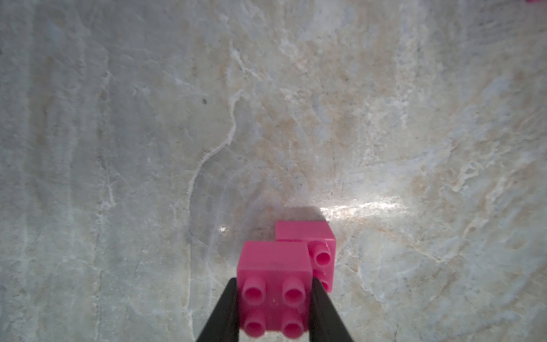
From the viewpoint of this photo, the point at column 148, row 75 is 10.4 centimeters away.
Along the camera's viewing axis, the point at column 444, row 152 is 11.2 centimeters out.
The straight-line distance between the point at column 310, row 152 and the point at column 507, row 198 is 11.9 centimeters.
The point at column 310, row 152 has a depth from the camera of 11.2 centimeters.
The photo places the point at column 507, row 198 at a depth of 11.7 centimeters.
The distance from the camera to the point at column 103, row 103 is 10.7 centimeters.
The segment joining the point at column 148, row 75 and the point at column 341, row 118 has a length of 10.3 centimeters.
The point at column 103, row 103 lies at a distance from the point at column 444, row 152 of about 18.8 centimeters.
